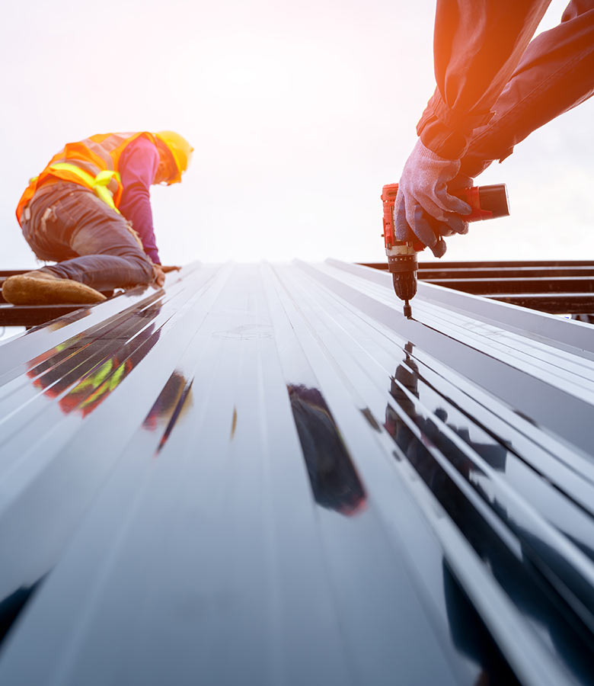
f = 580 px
I want to know how far the orange hard hat near column 177, row 152 is from the camera. [centimeters] Reply in plain English.
Answer: The camera is 222.4 cm from the orange hard hat near column 177, row 152.
Which one's further back, the spot at column 390, row 565 or the high-visibility safety vest near column 87, row 168? Reply in plain English.
Answer: The high-visibility safety vest near column 87, row 168, it's more distant.
How far does the camera sit from the spot at column 54, row 509? [centimeters] Reply in plain English.
Answer: About 59.5 cm.
How far apart, point to point, are the orange hard hat near column 177, row 152 and the spot at column 390, row 565? [centimeters] Reply in plain English.
Answer: It's about 198.9 cm.
Let me know the depth of the spot at column 458, row 90. [centimeters] Reply in plain English.
Answer: The spot at column 458, row 90 sits about 88.6 cm away.
